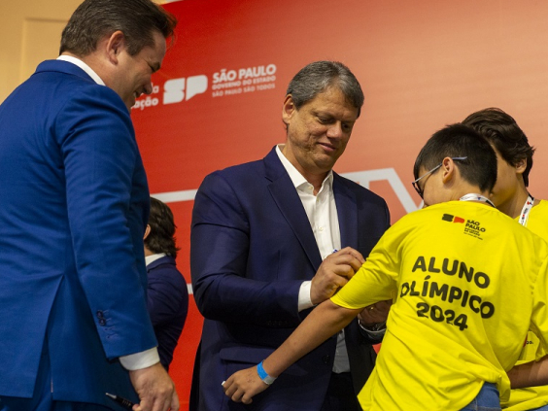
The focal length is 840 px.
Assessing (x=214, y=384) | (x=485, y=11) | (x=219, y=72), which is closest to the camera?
(x=214, y=384)

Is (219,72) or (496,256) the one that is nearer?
(496,256)

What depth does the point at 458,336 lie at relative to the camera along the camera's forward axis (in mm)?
1846

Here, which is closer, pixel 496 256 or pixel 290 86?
pixel 496 256

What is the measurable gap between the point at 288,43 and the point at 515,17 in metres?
1.12

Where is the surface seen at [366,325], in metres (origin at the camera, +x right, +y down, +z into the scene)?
(0.25, 0.32, 2.26)

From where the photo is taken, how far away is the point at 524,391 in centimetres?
218

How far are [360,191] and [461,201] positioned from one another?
2.00 ft

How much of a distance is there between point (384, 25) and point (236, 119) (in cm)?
88

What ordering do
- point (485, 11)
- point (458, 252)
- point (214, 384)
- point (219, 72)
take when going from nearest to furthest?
point (458, 252) < point (214, 384) < point (485, 11) < point (219, 72)

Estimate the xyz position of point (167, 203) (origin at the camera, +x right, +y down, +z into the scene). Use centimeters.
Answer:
(-55, -1, 440)

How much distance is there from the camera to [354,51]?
3.96m

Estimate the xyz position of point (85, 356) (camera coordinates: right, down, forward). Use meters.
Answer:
(-0.37, 0.30, 1.68)

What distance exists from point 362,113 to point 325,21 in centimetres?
51

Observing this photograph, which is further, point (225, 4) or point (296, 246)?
point (225, 4)

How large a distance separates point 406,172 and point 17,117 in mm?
2223

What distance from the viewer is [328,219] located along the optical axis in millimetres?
2466

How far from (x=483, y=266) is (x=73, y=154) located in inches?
36.5

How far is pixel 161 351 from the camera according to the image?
3443 mm

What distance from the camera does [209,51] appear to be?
4395 mm

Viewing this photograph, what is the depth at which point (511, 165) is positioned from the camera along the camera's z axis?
98.3 inches

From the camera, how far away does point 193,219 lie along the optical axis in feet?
7.92

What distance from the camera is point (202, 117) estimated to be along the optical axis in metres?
4.36
